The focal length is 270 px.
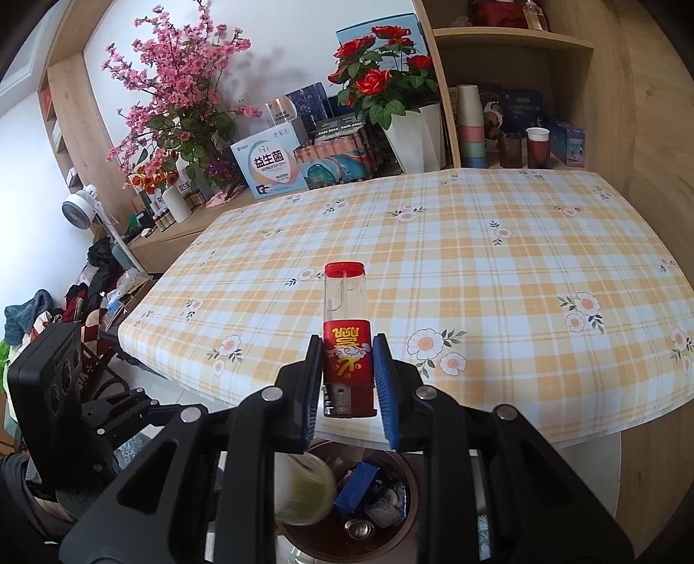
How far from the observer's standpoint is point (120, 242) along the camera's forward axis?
1.329 meters

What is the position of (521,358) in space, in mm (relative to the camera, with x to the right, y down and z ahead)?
(175, 80, 219)

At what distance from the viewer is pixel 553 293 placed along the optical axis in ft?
0.845

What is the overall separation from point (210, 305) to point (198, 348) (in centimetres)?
10.3

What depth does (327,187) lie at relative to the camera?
0.713 m

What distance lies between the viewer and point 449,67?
0.632 meters

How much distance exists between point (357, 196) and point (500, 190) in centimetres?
32.5

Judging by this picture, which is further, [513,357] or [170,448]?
[513,357]

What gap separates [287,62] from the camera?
2.572 feet

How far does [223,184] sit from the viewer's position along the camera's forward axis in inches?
44.20

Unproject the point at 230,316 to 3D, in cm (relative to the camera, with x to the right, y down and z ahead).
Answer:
(-19.3, 6.4, 40.7)

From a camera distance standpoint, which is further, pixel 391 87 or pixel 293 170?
pixel 293 170

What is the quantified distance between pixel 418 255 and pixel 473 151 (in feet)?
1.319

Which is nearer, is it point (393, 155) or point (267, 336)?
point (267, 336)

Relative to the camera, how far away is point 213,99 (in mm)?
828

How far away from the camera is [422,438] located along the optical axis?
0.218 ft
